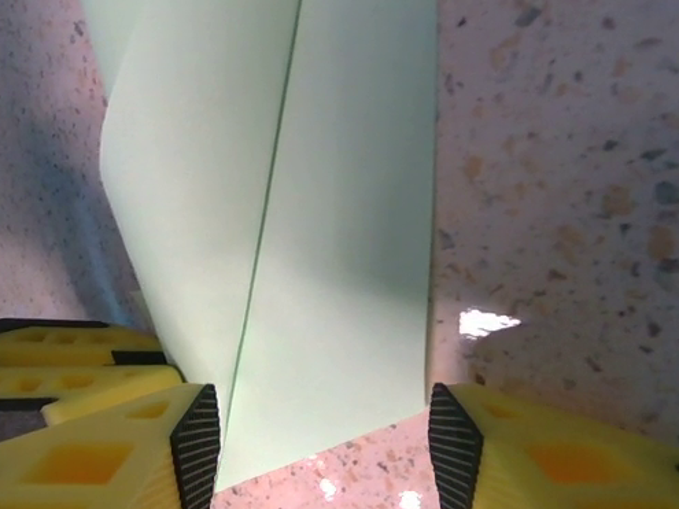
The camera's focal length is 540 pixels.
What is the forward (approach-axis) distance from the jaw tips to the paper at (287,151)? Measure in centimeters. 3.2
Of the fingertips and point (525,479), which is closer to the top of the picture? the fingertips
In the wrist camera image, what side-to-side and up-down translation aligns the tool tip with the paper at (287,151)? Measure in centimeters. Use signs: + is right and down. -0.7, -3.6
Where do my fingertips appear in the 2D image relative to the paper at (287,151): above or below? below
